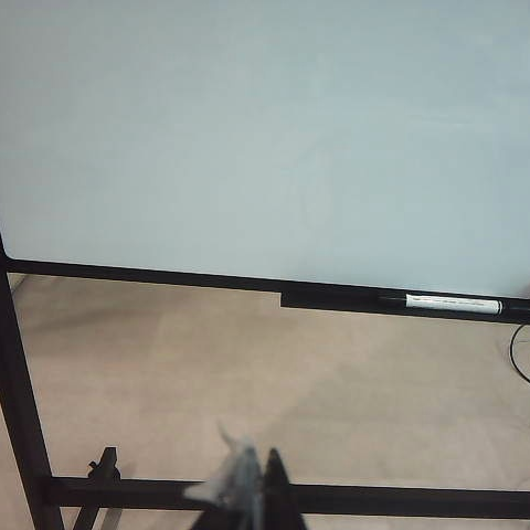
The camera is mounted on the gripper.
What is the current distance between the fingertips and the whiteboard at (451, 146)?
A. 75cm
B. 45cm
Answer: B
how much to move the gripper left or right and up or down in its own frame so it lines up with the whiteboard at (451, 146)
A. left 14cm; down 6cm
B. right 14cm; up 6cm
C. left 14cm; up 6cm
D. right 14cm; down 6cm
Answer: D
